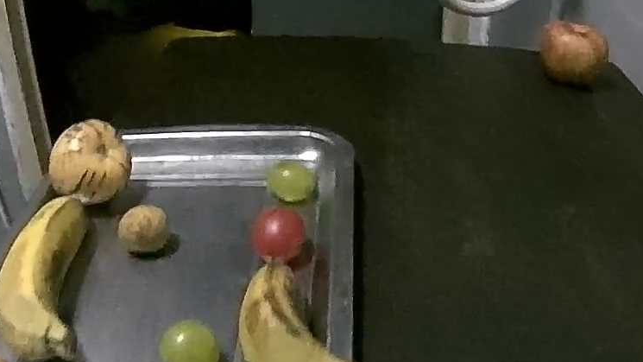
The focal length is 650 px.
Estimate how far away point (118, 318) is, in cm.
32.5
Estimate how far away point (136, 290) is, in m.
0.341
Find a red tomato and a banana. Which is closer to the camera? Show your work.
Red tomato: at (280, 231), depth ≈ 34.1 cm
Banana: at (280, 347), depth ≈ 25.7 cm
Comparison: 25.7 < 34.1
Closer: banana
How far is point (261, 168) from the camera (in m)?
0.432
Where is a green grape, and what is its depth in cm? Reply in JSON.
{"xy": [188, 347], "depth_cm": 28.2}
